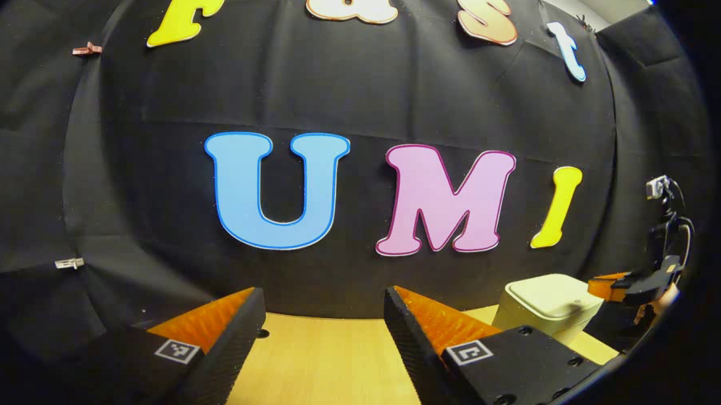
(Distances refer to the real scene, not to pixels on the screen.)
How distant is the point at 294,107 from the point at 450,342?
54.7cm

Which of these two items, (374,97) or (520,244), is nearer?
(374,97)

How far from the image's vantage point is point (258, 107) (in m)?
0.49

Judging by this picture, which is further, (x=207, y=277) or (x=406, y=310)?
(x=207, y=277)

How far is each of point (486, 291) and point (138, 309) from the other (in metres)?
1.06

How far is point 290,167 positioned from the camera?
1.764 feet

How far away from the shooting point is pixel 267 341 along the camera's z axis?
0.58 metres

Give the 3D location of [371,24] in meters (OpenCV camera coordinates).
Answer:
(0.048, -0.492, 0.495)

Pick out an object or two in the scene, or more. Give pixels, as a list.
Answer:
- bin (549, 298)
- bare table (320, 378)

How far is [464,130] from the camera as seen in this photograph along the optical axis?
0.56 meters

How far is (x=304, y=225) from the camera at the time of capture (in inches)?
22.60

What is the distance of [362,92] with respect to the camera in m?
0.53

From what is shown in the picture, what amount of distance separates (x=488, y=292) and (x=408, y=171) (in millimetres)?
530

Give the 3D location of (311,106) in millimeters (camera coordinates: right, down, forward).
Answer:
(-103, -235, 514)

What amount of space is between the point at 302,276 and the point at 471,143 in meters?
0.56

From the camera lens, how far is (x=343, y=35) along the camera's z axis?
19.29 inches

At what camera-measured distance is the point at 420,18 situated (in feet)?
1.65

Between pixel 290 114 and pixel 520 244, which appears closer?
pixel 290 114
